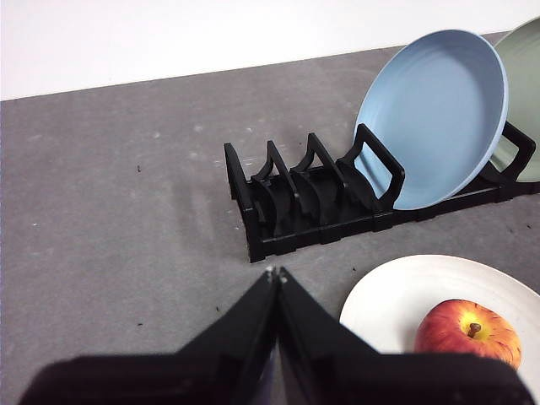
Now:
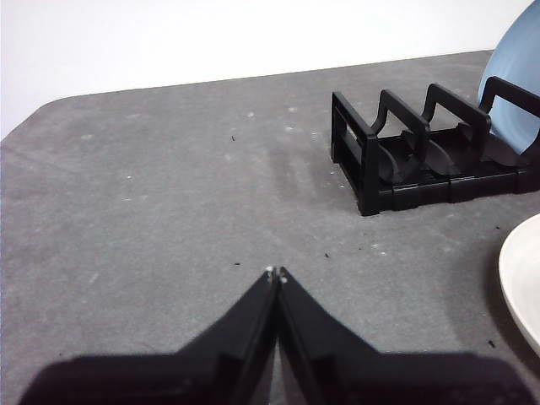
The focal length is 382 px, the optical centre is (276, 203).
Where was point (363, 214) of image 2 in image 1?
[251, 261]
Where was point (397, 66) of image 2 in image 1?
[301, 68]
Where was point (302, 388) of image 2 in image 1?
on the gripper
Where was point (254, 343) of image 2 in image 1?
on the gripper
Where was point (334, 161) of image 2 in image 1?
[232, 197]
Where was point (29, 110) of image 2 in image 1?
out of view
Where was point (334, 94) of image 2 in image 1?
[225, 146]
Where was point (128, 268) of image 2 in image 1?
[41, 336]
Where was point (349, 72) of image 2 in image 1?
[256, 75]
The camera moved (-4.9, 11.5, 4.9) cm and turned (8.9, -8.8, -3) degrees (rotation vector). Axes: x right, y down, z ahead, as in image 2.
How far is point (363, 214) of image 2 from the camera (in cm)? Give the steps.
In image 1: (251, 261)
Lens distortion: small
Without the rotation = (251, 261) rotated by (-8.9, 8.8, 3) degrees = (305, 324)
Disparity in y = 324 - 214 = 110 px
Pixels from centre = 324 - 203 = 121 px
Depth = (focal length × move down - pixels from centre × move ahead) / disparity = (382 × 11.5 - 121 × 4.9) / 110 = (4393 - 592.9) / 110 = 3800.1 / 110 = 34.5 cm
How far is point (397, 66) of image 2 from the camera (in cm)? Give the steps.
In image 1: (301, 68)
Lens distortion: small
Without the rotation = (301, 68) rotated by (-8.9, 8.8, 3) degrees = (364, 133)
Disparity in y = 133 - 66 = 67 px
Pixels from centre = 133 - 203 = -70 px
Depth = (focal length × move down - pixels from centre × move ahead) / disparity = (382 × 11.5 - (-70) × 4.9) / 67 = (4393 - (-343)) / 67 = 4736 / 67 = 70.7 cm
